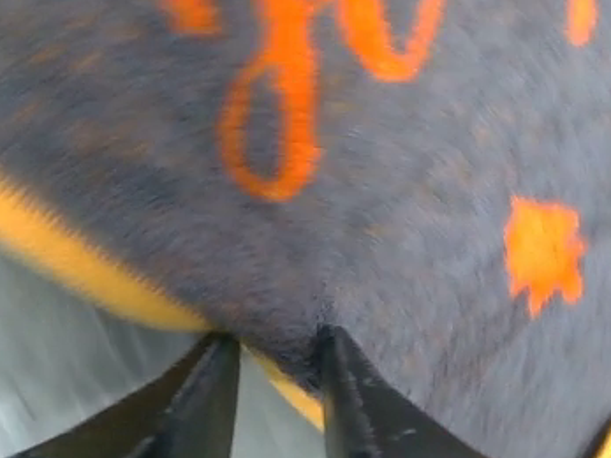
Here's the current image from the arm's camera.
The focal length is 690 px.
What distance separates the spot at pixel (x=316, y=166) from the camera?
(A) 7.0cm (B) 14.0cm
B
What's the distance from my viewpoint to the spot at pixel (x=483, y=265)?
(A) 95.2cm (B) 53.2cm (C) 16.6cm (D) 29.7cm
C
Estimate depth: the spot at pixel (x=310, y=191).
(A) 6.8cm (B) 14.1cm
B
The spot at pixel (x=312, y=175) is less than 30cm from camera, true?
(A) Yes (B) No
A
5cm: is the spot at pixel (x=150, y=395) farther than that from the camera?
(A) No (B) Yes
B
